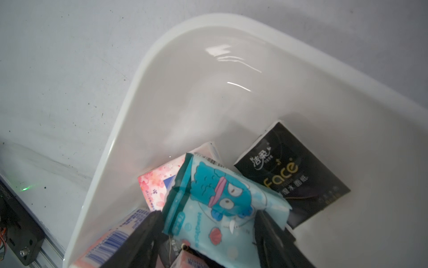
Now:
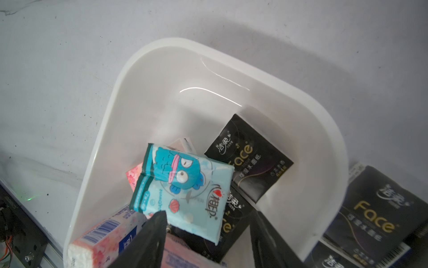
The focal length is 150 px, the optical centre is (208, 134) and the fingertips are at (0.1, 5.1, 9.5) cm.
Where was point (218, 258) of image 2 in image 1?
out of view
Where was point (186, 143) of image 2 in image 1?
[213, 150]
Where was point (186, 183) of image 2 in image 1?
[231, 211]
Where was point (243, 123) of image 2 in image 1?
[288, 135]
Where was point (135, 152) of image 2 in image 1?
[149, 154]
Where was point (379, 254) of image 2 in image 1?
out of view
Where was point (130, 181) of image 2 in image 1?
[143, 188]
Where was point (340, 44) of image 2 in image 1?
out of view
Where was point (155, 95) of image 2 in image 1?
[180, 88]
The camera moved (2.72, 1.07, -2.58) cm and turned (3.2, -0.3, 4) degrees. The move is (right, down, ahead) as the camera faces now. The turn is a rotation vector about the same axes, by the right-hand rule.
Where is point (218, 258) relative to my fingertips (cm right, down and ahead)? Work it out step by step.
Match in image 1: out of view, so can't triangulate
Depth by eye ≈ 12.4 cm
Right of the camera ≈ 0.8 cm
Down from the camera ≈ 9.6 cm
Offset = (right, down, depth) - fingertips = (0.8, 9.6, 12.4) - (0.1, 5.1, 9.5) = (0.7, 4.5, 2.9) cm
If I closed now, would that point be between the fingertips? no
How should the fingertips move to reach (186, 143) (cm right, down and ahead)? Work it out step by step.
Match in image 1: (213, 150)
Lens distortion: small
Without the rotation = (213, 150) rotated by (-3.2, 0.3, -4) degrees = (215, 158)
Parallax in x = 215 - 186 = 29 px
Pixels from centre = 215 - 208 = 7 px
Depth = (focal length * move right - pixels from centre * move ahead) / parallax = (150 * 2.72 - 7 * (-2.58)) / 29 = (408 - (-18.06)) / 29 = 426.06 / 29 = 14.7 cm
Right of the camera = (x - centre x) * depth / focal length = (186 - 208) * 14.7 / 150 = -2.2 cm
Down from the camera = (y - centre y) * depth / focal length = (143 - 134) * 14.7 / 150 = 0.9 cm
Offset = (right, down, depth) - fingertips = (-2.2, 0.9, 14.7) - (0.1, 5.1, 9.5) = (-2.3, -4.2, 5.2) cm
If I closed now, would that point be between the fingertips? no
